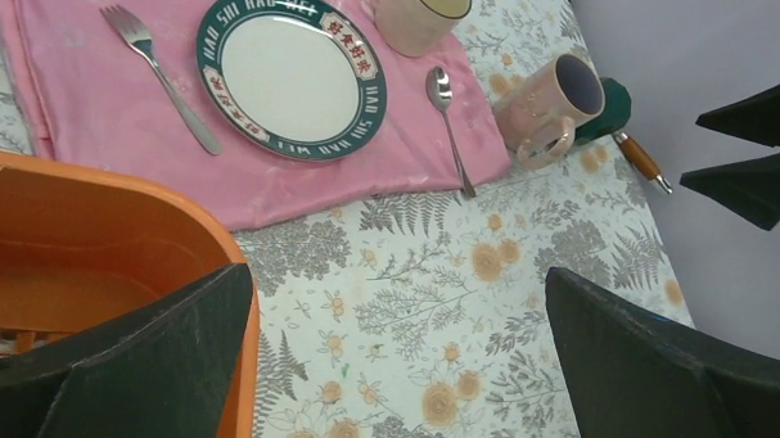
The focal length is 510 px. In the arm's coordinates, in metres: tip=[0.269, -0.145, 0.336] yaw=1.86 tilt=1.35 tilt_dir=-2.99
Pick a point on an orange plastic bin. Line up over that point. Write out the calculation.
Orange plastic bin: pixel (95, 243)
Going straight down, the gripper lands at: (190, 380)
Gap right in the picture ≈ -0.085 m
Gap up in the picture ≈ 0.071 m
Picture right, in the arm's axes = (cos(yaw), sin(yaw)) = (cos(1.86), sin(1.86)) = (-0.285, 0.958)
Picture up, in the arm's axes = (-sin(yaw), cos(yaw)) = (-0.958, -0.285)
Move = gap right × picture right + gap up × picture up = -0.085 × (-0.285, 0.958) + 0.071 × (-0.958, -0.285) = (-0.044, -0.102) m
Goal = tip + move = (0.269, -0.145) + (-0.044, -0.102) = (0.225, -0.247) m
Length of the move = √((-0.044)² + (-0.102)²) = 0.111 m
Lined up before the move (within 0.02 m)? 0.111 ≥ 0.02, so no
